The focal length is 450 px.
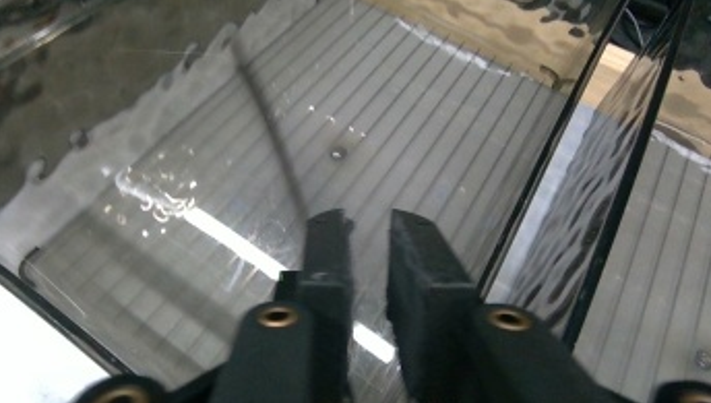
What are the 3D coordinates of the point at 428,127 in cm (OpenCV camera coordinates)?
(3.7, -3.8, 23.6)

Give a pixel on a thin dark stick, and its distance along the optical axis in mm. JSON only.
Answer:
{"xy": [269, 120], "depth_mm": 225}

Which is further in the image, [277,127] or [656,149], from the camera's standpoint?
[656,149]

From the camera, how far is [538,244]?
0.629ft

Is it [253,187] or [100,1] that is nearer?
[100,1]

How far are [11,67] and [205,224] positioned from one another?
8.8cm

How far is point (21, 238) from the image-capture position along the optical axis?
175 mm

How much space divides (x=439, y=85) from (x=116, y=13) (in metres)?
0.163

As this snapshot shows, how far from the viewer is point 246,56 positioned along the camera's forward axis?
0.243m

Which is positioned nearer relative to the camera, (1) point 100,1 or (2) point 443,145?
(1) point 100,1

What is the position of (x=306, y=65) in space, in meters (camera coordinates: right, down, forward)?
(-0.027, -0.076, 0.249)

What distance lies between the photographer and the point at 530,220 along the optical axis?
0.207 m

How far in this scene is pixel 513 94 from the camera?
256mm

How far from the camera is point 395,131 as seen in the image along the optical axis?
23.2 cm

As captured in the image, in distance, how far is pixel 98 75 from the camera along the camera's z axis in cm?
16.9

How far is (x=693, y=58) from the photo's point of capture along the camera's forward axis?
0.231 m

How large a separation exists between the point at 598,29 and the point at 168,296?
24.3 cm

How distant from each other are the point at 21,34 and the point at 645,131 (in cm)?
21.0
